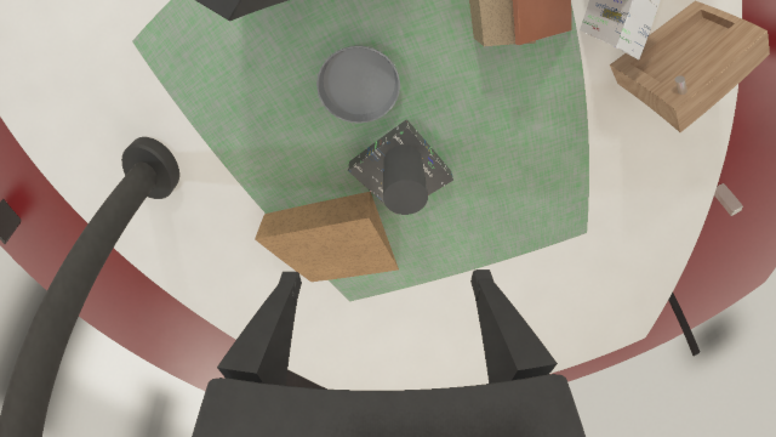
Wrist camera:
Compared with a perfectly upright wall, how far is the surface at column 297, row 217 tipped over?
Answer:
0°.
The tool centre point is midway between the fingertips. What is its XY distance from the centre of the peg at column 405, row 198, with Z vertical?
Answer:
6 centimeters.
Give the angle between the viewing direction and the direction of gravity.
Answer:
43°.
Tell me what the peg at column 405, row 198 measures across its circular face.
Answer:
4 centimeters.
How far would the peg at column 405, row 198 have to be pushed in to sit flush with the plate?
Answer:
6 centimeters.
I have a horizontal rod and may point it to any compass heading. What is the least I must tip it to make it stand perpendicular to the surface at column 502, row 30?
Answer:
90°.
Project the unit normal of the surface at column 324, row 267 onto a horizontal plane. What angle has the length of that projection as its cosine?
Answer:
74°.
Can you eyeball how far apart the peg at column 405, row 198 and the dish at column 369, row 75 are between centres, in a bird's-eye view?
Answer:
9 centimeters.
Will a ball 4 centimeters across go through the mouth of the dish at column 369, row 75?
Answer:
Yes.
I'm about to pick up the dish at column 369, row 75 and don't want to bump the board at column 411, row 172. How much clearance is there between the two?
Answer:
2 centimeters.
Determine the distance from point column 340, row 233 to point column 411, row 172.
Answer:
13 centimeters.
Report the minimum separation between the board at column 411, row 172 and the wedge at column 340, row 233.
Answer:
1 centimeter.
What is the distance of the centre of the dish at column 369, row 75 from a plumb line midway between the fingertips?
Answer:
4 centimeters.
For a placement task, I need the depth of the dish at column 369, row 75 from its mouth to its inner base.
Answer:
1 centimeter.
